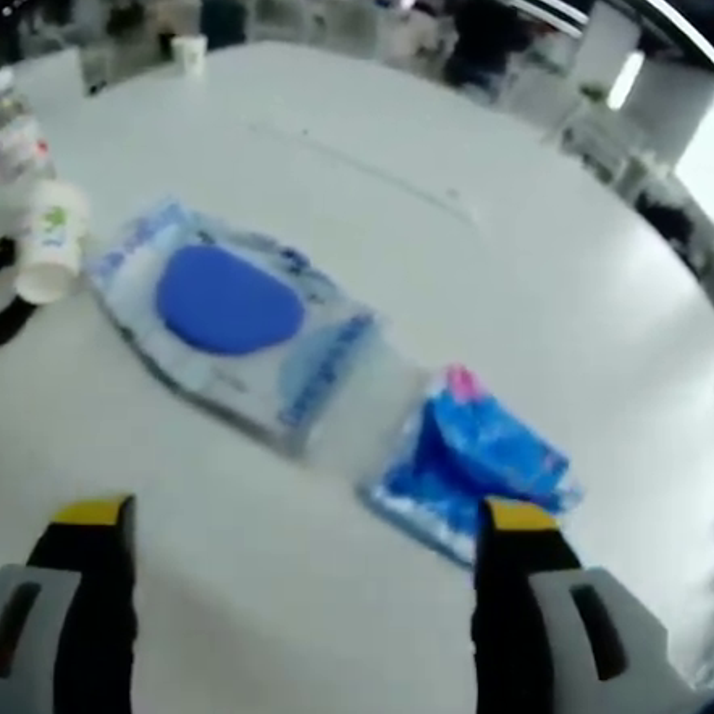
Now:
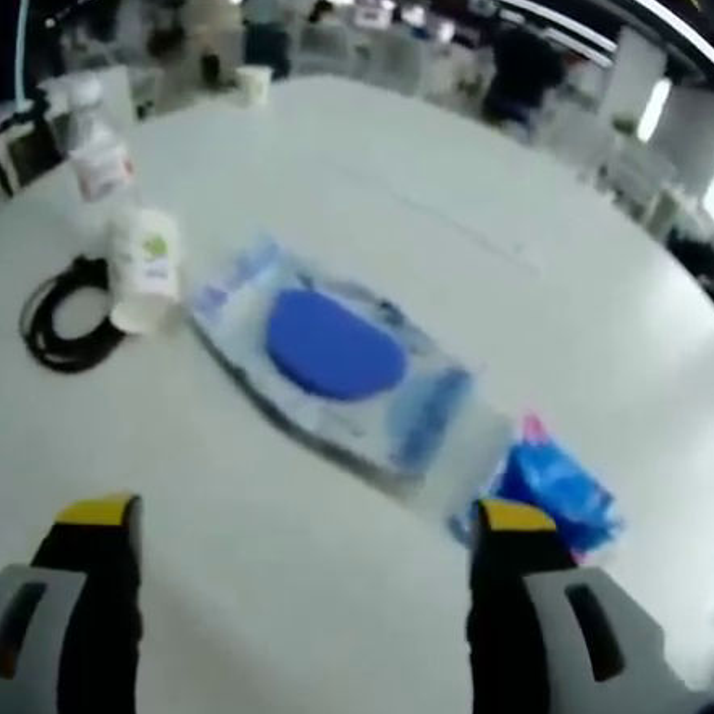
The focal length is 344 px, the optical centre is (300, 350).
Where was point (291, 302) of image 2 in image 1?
[186, 259]
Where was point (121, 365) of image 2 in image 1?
[32, 337]
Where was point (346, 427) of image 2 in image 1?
[230, 383]
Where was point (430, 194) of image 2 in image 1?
[358, 146]
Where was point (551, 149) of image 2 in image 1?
[514, 113]
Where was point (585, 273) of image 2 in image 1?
[534, 223]
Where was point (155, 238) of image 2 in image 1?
[56, 209]
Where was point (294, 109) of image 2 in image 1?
[229, 74]
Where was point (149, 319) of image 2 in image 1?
[51, 288]
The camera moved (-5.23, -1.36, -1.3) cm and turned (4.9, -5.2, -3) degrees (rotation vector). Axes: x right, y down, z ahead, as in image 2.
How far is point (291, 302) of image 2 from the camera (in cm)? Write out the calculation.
Same point in image 1: (186, 259)
Lens distortion: too large to triangulate
Estimated depth ~ 26.4 cm
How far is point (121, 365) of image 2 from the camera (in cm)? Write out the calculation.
Same point in image 1: (32, 337)
Lens distortion: too large to triangulate
Estimated depth ~ 24.1 cm
